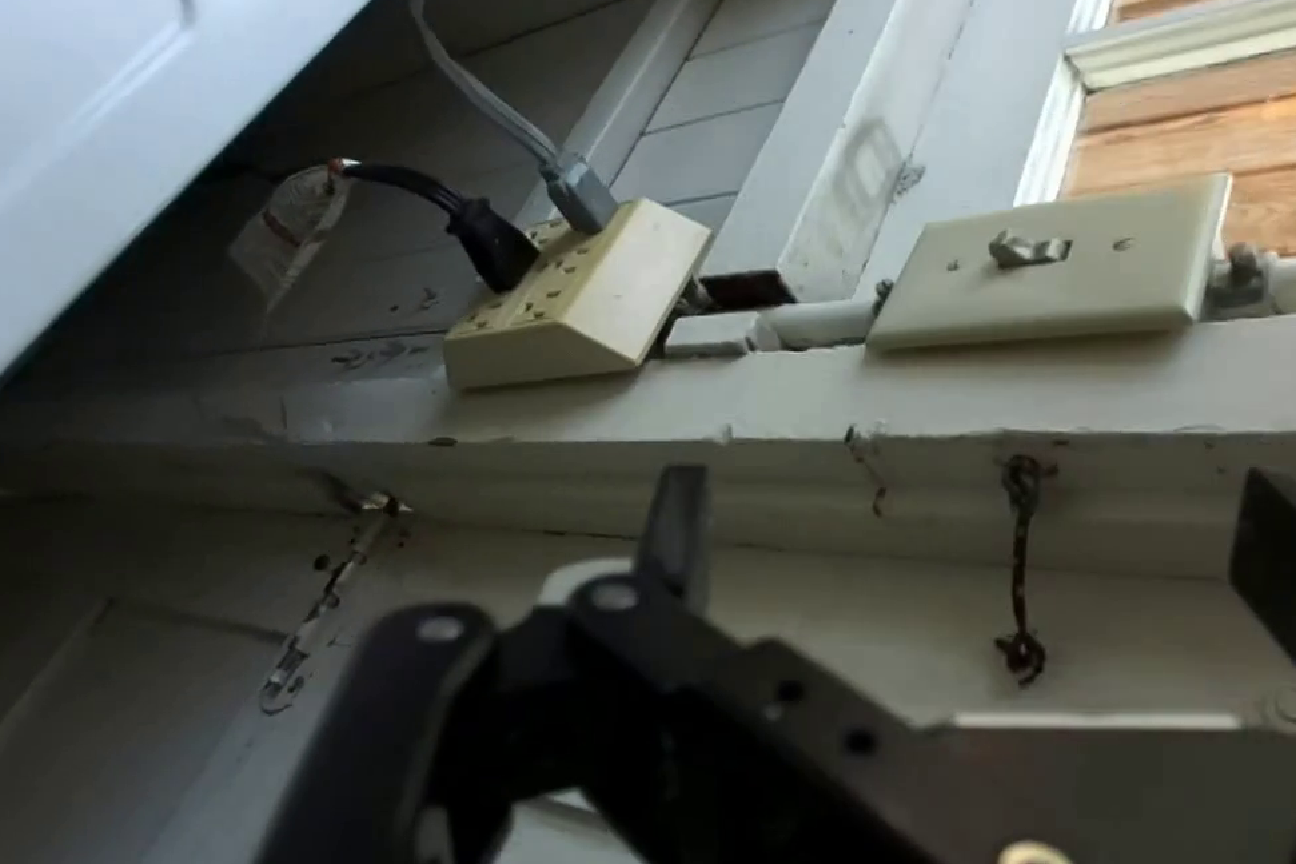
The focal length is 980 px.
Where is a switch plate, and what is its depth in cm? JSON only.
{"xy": [1051, 265], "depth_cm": 31.9}
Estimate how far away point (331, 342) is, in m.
0.701
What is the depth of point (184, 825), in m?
0.466
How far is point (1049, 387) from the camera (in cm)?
30.1
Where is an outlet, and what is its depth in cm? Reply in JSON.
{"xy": [578, 298], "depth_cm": 40.4}
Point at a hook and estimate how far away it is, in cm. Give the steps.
Pixel: (1020, 566)
Edges: (1018, 454), (1020, 684)
Size in pixels = √((1020 - 1018)² + (684 - 454)²) = 230 px
Physical size ≈ 7.4 cm
Depth = focal length · physical size / size in pixels = 980 · 7.4 / 230 = 31.5 cm
